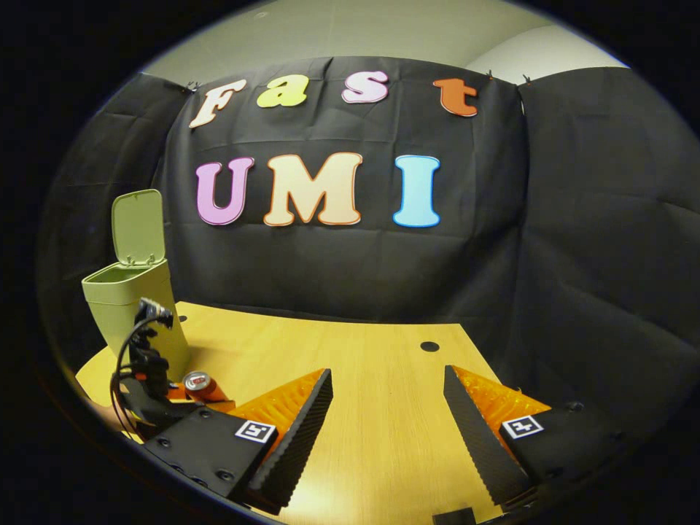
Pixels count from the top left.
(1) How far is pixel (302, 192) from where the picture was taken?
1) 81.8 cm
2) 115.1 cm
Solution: 1) 81.8 cm
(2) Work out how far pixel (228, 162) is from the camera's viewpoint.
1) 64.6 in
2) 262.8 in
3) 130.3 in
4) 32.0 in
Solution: 4) 32.0 in
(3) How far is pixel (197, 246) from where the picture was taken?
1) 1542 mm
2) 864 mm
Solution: 2) 864 mm
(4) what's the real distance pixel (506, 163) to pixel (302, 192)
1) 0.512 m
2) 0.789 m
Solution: 2) 0.789 m
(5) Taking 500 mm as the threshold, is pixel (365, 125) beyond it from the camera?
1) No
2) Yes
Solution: 2) Yes
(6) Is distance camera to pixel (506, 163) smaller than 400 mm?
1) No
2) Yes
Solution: 1) No
